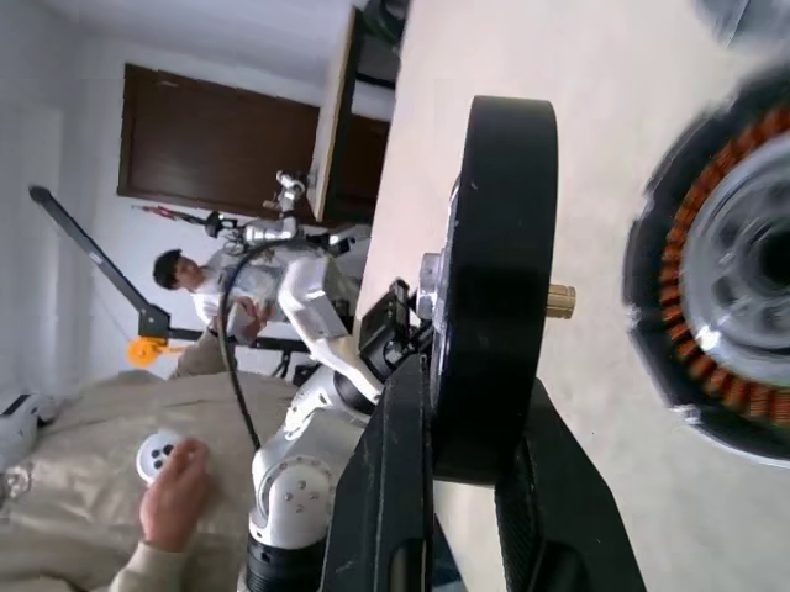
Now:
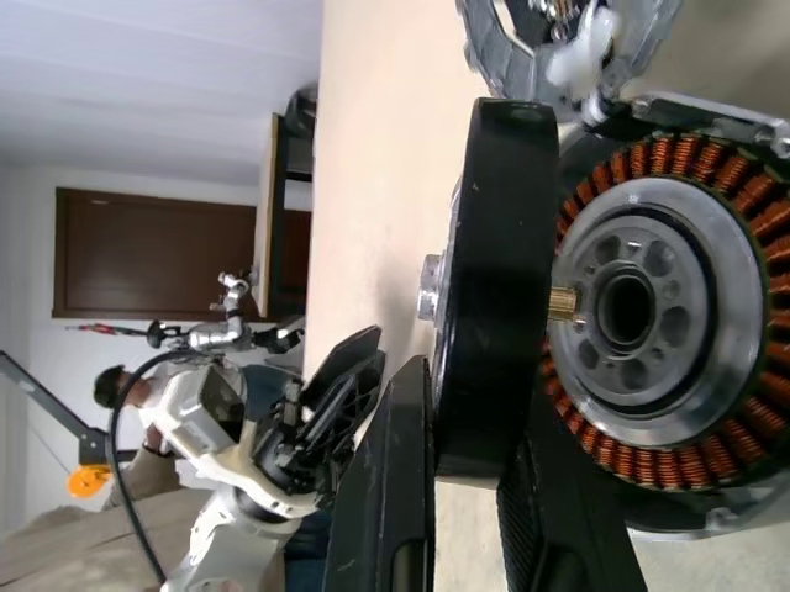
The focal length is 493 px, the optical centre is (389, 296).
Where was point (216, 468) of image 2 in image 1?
[328, 354]
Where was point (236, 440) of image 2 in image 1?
[349, 331]
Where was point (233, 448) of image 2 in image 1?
[343, 338]
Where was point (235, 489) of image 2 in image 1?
[337, 377]
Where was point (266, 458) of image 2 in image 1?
[374, 352]
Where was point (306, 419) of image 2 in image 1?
[414, 323]
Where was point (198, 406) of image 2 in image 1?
[322, 293]
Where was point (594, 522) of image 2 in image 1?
on the gripper
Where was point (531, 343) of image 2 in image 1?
on the gripper
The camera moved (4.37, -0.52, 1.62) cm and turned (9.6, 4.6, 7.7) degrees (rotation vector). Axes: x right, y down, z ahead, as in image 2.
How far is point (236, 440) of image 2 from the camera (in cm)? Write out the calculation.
Match in image 1: (349, 331)
Lens distortion: small
Corrected for the turn = (349, 331) rotated by (-9.6, -4.6, -7.7) degrees = (318, 424)
Shift in x = 318 − 236 = 82 px
Pixels from centre = 318 − 389 = -71 px
Depth = (focal length × move right − pixels from centre × move ahead) / shift = (493 × 4.37 − (-71) × 1.62) / 82 = (2154.41 − (-115.02)) / 82 = 2269.43 / 82 = 27.7 cm
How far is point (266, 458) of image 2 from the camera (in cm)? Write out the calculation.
Match in image 1: (374, 352)
Lens distortion: small
Corrected for the turn = (374, 352) rotated by (-9.6, -4.6, -7.7) degrees = (347, 443)
Shift in x = 347 − 266 = 81 px
Pixels from centre = 347 − 389 = -42 px
Depth = (focal length × move right − pixels from centre × move ahead) / shift = (493 × 4.37 − (-42) × 1.62) / 81 = (2154.41 − (-68.04)) / 81 = 2222.45 / 81 = 27.4 cm
